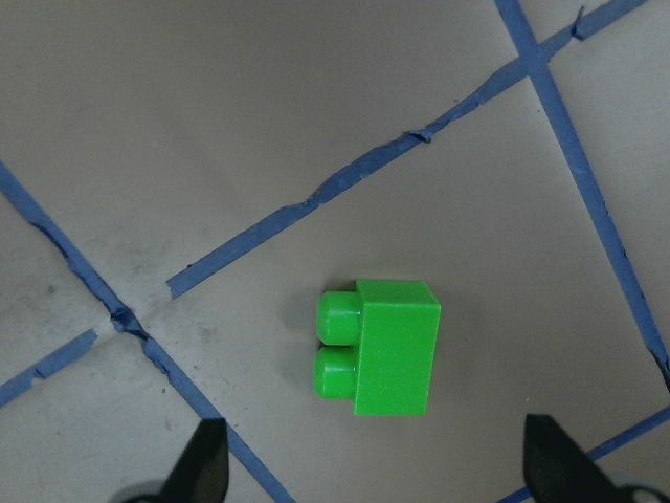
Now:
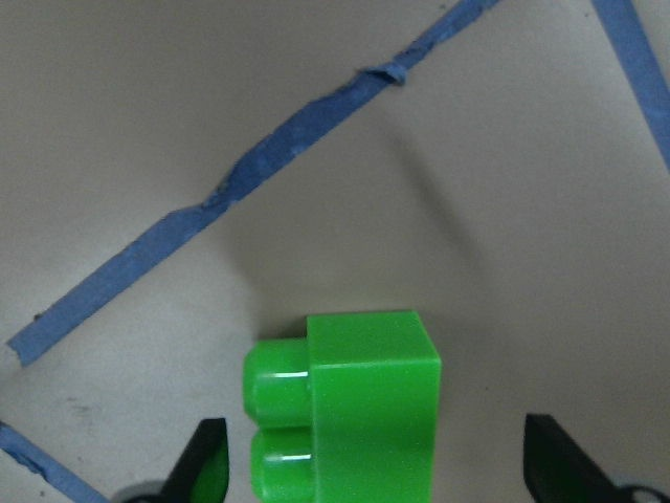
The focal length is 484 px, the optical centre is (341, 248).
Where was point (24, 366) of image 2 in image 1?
[173, 298]
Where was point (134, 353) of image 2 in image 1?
[244, 295]
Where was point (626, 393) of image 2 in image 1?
[557, 352]
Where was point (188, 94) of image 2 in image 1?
[305, 138]
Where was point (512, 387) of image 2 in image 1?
[482, 340]
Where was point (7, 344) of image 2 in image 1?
[166, 282]
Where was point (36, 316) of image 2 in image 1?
[188, 266]
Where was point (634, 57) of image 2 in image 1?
[566, 137]
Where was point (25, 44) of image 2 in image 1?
[217, 102]
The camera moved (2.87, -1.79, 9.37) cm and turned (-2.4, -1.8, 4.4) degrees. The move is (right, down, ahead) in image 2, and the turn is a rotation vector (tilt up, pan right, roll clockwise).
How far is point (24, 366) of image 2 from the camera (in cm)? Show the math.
Match in image 1: (173, 298)
Lens distortion: small
Without the rotation = (173, 298) rotated by (2.4, 1.8, -4.4) degrees = (194, 289)
Shift in x = 194 − 24 = 170 px
Pixels from centre = 194 − 341 = -147 px
Depth = (focal length × move right − pixels from centre × move ahead) / shift = (484 × 2.87 − (-147) × 9.37) / 170 = (1389.08 − (-1377.39)) / 170 = 2766.47 / 170 = 16.3 cm
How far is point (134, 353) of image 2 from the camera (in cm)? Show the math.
Match in image 1: (244, 295)
Lens distortion: small
Without the rotation = (244, 295) rotated by (2.4, 1.8, -4.4) degrees = (263, 281)
Shift in x = 263 − 134 = 129 px
Pixels from centre = 263 − 341 = -78 px
Depth = (focal length × move right − pixels from centre × move ahead) / shift = (484 × 2.87 − (-78) × 9.37) / 129 = (1389.08 − (-730.86)) / 129 = 2119.94 / 129 = 16.4 cm
